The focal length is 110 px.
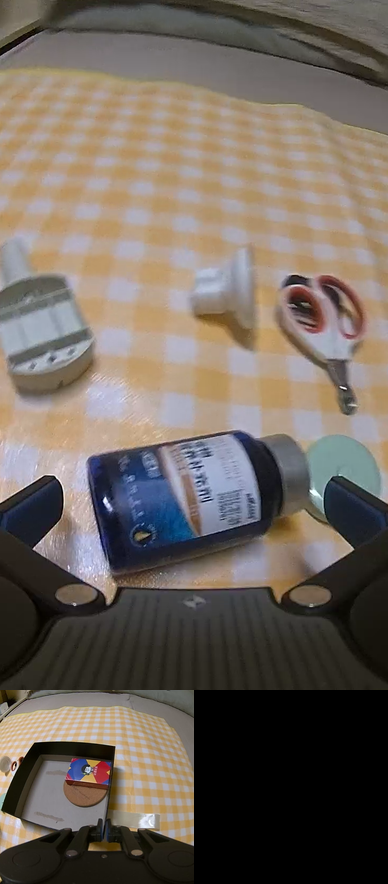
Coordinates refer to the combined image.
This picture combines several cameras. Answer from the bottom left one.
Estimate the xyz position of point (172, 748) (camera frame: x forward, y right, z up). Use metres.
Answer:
(0.279, 0.237, 0.128)

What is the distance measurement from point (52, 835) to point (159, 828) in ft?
0.588

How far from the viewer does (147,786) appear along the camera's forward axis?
0.710 feet

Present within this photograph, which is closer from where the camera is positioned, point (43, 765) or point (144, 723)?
point (43, 765)

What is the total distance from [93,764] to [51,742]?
105 millimetres

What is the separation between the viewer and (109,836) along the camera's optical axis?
91 mm

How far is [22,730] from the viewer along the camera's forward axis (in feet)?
1.138

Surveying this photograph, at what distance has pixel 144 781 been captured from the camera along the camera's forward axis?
0.727 ft

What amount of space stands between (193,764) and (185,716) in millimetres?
527

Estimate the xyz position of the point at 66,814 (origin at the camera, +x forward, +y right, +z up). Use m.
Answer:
(0.195, -0.057, -0.050)

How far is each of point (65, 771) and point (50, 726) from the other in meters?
0.235

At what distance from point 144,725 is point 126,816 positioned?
329mm

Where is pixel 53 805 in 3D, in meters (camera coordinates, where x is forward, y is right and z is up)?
(0.204, -0.086, -0.036)

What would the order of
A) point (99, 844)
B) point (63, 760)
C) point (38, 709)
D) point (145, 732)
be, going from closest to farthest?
point (99, 844) < point (63, 760) < point (145, 732) < point (38, 709)

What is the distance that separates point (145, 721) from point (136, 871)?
0.453 m

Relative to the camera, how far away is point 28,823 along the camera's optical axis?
188mm

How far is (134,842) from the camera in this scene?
6.7cm

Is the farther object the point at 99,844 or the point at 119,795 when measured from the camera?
the point at 119,795

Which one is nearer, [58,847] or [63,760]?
[58,847]

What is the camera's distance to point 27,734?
0.332 m

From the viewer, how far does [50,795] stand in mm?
214

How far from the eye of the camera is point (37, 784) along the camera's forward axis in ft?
0.746

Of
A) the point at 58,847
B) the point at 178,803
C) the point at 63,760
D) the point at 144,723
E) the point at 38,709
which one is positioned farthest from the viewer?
the point at 38,709
